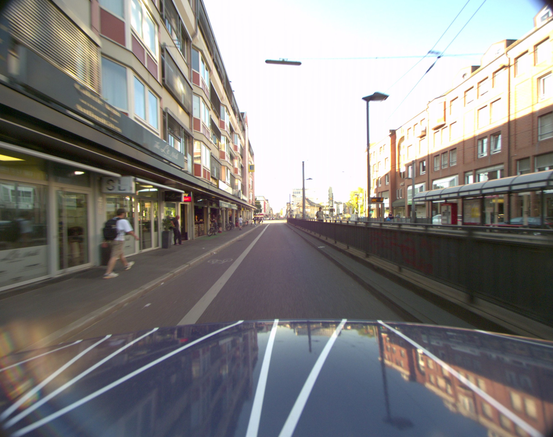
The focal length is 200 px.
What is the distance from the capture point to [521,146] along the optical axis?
713 inches

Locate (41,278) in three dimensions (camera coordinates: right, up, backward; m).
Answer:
(-5.40, -1.37, -4.58)

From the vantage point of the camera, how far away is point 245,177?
3267 cm

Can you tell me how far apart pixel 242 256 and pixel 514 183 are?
44.4 ft

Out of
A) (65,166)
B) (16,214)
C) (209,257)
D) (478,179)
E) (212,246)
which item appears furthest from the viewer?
(478,179)

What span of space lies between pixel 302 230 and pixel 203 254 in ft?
33.8

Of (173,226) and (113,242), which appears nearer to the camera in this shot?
(113,242)

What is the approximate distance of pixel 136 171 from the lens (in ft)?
20.9

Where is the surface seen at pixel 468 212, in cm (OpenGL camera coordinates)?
(1304, 41, -1367)

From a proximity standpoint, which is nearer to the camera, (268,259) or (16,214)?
(16,214)

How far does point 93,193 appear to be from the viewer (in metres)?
5.91

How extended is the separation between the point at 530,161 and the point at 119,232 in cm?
2930

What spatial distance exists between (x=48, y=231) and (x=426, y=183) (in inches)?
1482

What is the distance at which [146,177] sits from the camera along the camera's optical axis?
7054 millimetres

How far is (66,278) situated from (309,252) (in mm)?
7796

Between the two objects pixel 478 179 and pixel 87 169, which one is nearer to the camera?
pixel 87 169

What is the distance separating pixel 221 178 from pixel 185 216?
24.9 ft

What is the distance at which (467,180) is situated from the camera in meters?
23.6

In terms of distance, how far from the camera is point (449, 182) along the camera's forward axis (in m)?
25.0

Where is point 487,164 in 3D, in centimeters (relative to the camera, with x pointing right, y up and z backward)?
(2199, 567, -2100)

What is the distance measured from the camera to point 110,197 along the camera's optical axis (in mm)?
5921

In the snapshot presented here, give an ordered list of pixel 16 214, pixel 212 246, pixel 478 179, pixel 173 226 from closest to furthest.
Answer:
1. pixel 16 214
2. pixel 173 226
3. pixel 212 246
4. pixel 478 179

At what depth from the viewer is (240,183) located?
28.4m
